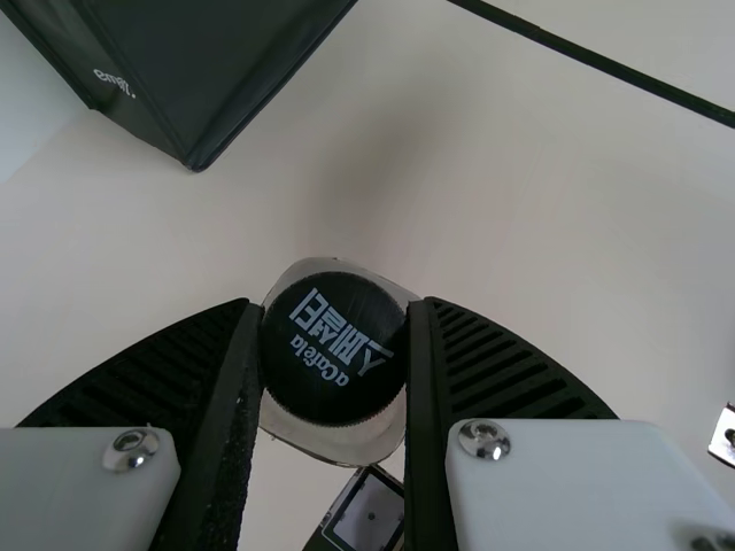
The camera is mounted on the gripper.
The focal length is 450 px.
[INFO] the cap @ (327,396) depth (from camera): 0.11 meters.
[INFO] nearer of the point at (386,173) and the point at (509,432): The point at (509,432).
[INFO] distance the cap @ (327,396) to the point at (386,173): 0.28 meters.
[INFO] larger camera distance the point at (191,171) or the point at (201,427): The point at (191,171).
[INFO] camera depth of the point at (645,164): 0.36 meters.
[INFO] the point at (15,141) range from camera: 0.36 meters.
[INFO] the point at (570,398) z-depth: 0.08 meters.
[INFO] the point at (570,398) ↔ the point at (191,171) distance: 0.36 meters.
